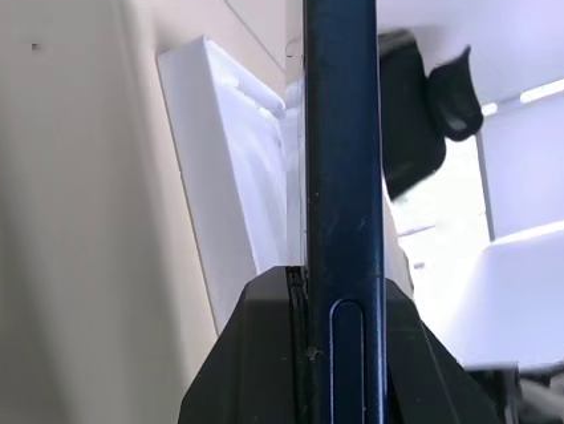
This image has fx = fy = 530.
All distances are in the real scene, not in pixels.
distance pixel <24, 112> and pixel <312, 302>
Approximately 4.1 inches.
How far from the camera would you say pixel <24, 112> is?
5.1 inches from the camera.
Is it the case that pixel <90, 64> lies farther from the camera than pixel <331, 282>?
yes
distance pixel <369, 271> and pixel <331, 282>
Just about 0.2 inches.
